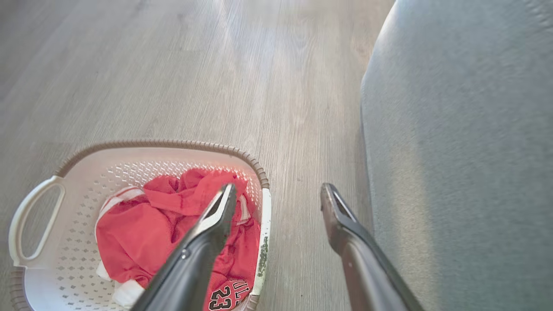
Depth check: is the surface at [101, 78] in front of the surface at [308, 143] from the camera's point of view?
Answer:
No
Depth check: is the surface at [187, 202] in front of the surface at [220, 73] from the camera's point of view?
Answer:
Yes
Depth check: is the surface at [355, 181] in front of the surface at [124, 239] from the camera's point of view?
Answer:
No
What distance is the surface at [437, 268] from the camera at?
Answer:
Approximately 152 millimetres
